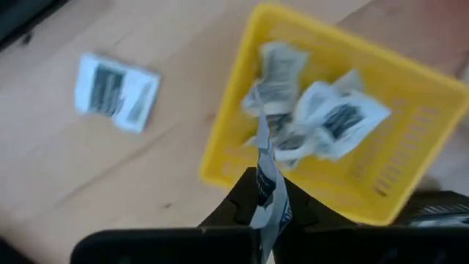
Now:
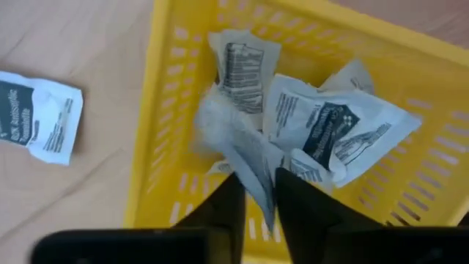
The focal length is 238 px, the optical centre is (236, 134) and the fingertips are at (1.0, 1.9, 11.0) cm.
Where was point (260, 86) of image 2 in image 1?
[289, 82]
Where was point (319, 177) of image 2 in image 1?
[328, 149]
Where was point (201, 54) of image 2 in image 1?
[251, 58]
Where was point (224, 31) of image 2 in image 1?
[270, 43]
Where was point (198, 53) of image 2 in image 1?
[250, 57]
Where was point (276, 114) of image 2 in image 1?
[307, 106]
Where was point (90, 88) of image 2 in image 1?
[164, 75]
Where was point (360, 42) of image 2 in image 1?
[361, 56]
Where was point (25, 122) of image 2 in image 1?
[113, 99]
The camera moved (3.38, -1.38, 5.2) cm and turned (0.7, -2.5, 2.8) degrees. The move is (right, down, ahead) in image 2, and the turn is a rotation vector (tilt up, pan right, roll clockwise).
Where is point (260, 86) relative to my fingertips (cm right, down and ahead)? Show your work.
Same point in image 1: (289, 82)
Lens distortion: small
Corrected for the turn = (289, 82) rotated by (-0.7, 2.5, -2.8) degrees = (297, 82)
Parallax in x = 297 - 260 = 37 px
Pixels from centre = 297 - 236 = 61 px
Depth = (focal length · move right - pixels from centre · move ahead) / parallax = (238 · 3.38 - 61 · 5.2) / 37 = (804.44 - 317.2) / 37 = 487.24 / 37 = 13.2 cm
Right of the camera = (x - centre x) · depth / focal length = (260 - 236) · 13.2 / 238 = 1.3 cm
Down from the camera = (y - centre y) · depth / focal length = (86 - 134) · 13.2 / 238 = -2.7 cm
From the fingertips = (right, down, depth) - fingertips = (1.3, -2.7, 13.2) - (1.0, 1.9, 11.0) = (0.3, -4.6, 2.2) cm
Would closing now pinch that exact spot? no
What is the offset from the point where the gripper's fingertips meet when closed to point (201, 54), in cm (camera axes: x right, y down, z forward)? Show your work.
Same point in image 1: (251, 58)
Lens distortion: small
Corrected for the turn = (251, 58) rotated by (-0.7, 2.5, -2.8) degrees = (258, 60)
Parallax in x = 258 - 201 = 57 px
Pixels from centre = 258 - 236 = 22 px
Depth = (focal length · move right - pixels from centre · move ahead) / parallax = (238 · 3.38 - 22 · 5.2) / 57 = (804.44 - 114.4) / 57 = 690.04 / 57 = 12.1 cm
Right of the camera = (x - centre x) · depth / focal length = (201 - 236) · 12.1 / 238 = -1.8 cm
Down from the camera = (y - centre y) · depth / focal length = (54 - 134) · 12.1 / 238 = -4.1 cm
From the fingertips = (right, down, depth) - fingertips = (-1.8, -4.1, 12.1) - (1.0, 1.9, 11.0) = (-2.8, -6.0, 1.1) cm
Would closing now pinch that exact spot? no
